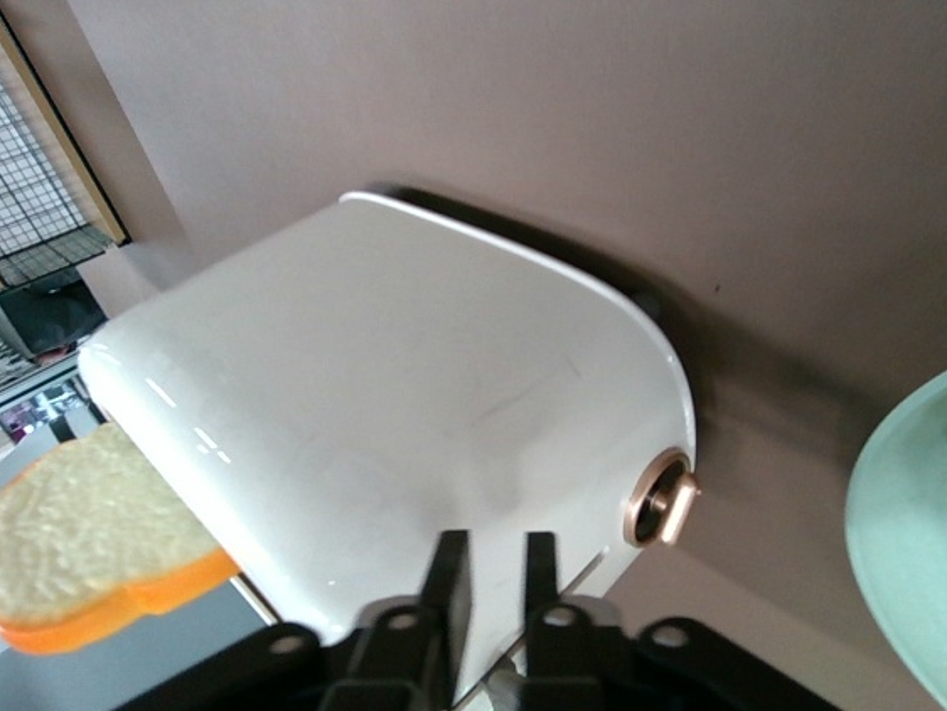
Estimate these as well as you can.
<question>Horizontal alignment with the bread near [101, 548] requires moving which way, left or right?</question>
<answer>Left.</answer>
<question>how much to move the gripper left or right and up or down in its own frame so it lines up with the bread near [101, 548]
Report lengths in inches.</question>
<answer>5.3 in to the left, then 1.0 in down.</answer>
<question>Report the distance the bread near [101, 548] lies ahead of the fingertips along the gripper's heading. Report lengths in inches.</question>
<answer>Roughly 2.0 in.</answer>
